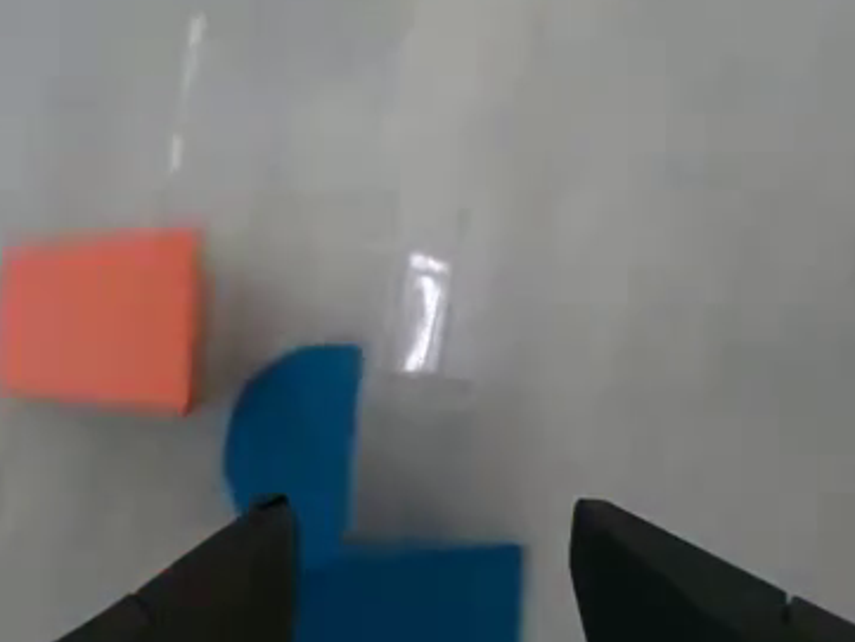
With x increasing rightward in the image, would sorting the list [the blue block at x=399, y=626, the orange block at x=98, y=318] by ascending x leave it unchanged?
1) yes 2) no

2) no

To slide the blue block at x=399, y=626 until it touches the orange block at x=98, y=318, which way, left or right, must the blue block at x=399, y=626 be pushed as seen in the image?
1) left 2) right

1) left

